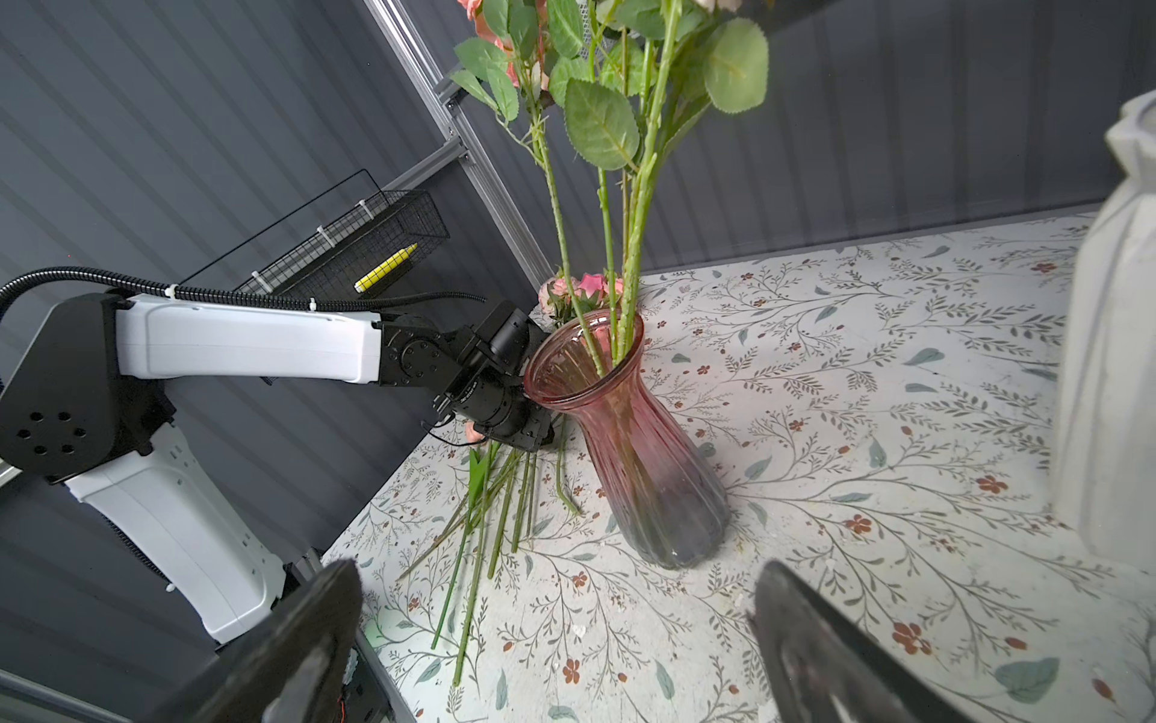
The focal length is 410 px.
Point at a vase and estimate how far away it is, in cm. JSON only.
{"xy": [664, 490], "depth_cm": 32.2}
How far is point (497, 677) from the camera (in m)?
0.384
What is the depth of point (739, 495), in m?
0.389
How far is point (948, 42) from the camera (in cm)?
42.1
